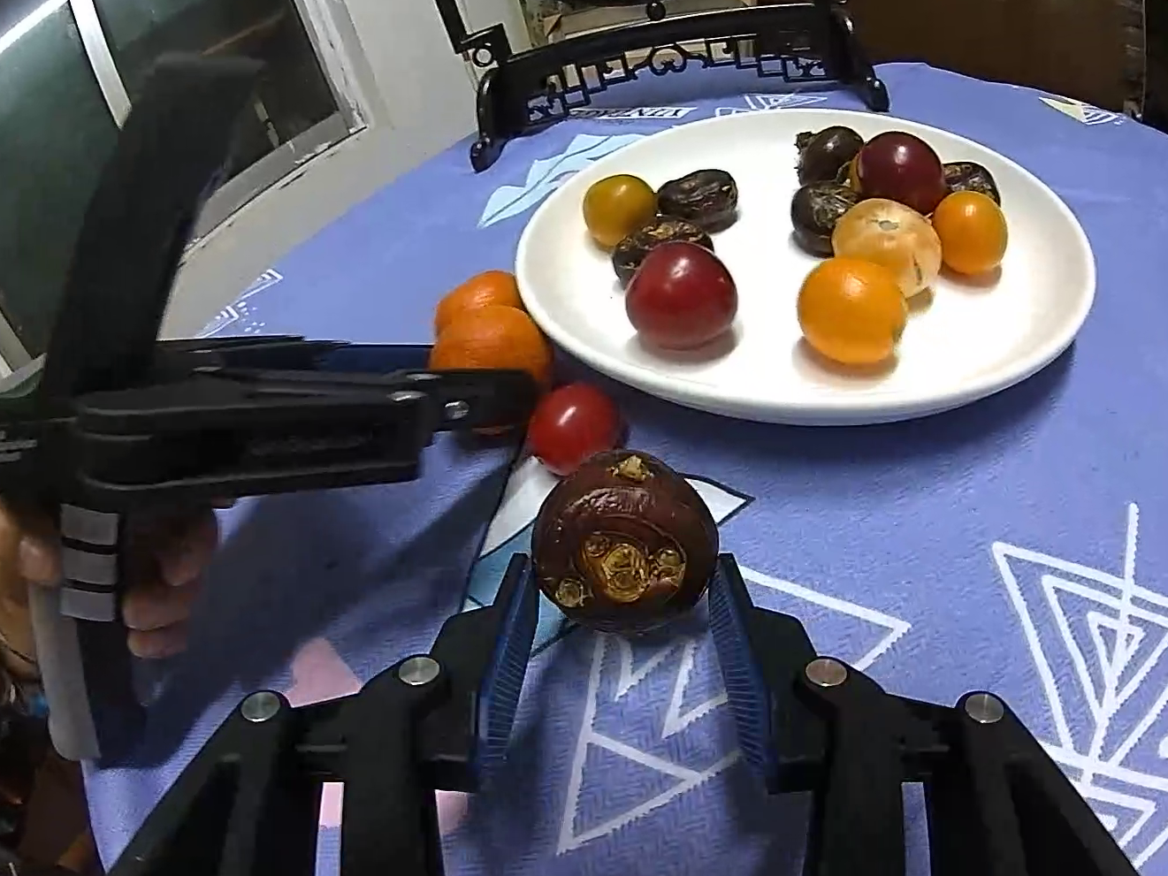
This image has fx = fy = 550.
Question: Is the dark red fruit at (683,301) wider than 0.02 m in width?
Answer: Yep.

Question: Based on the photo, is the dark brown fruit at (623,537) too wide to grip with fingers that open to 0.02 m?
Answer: Yep.

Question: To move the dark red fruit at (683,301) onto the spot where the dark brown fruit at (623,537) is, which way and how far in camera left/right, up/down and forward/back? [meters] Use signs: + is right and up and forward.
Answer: -0.019, -0.064, -0.062

